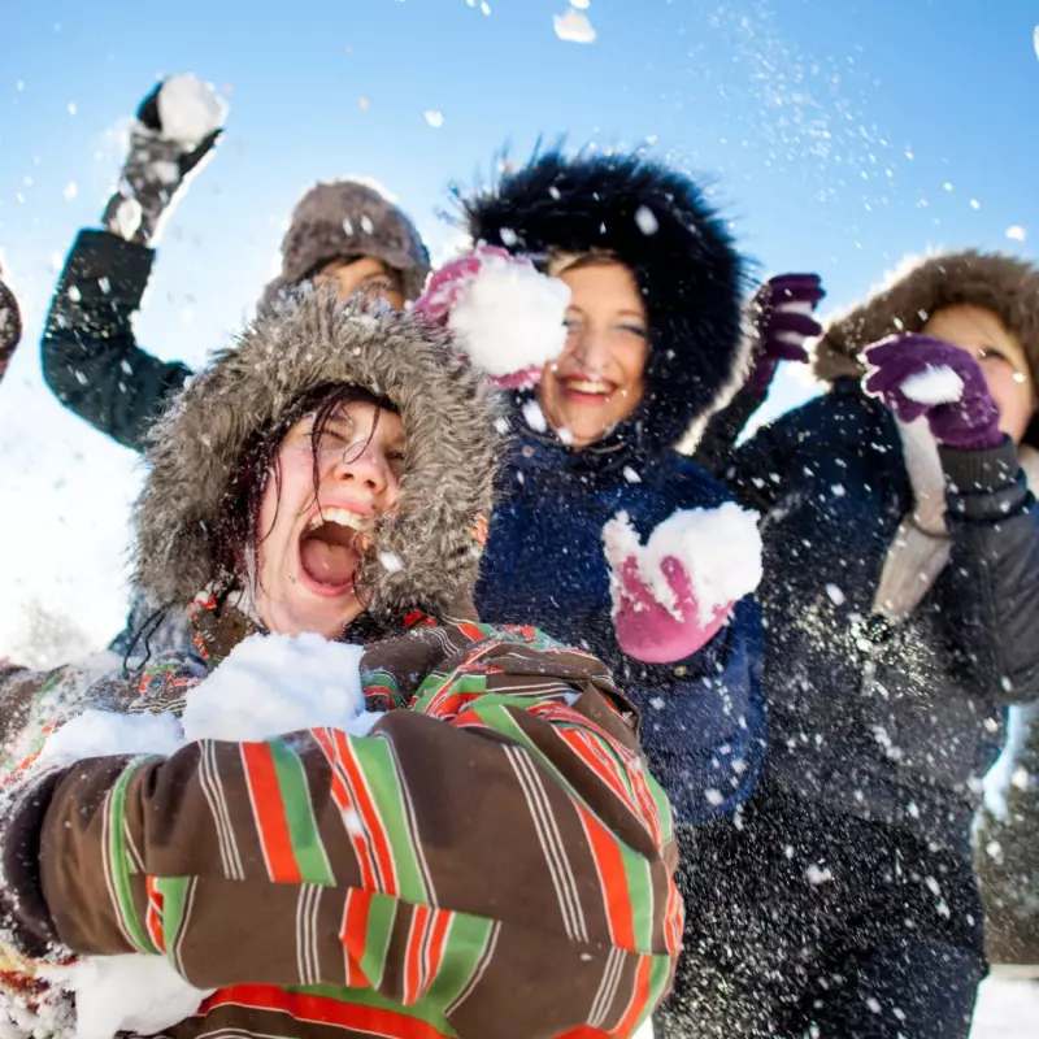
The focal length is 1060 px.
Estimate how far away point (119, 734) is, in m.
0.568
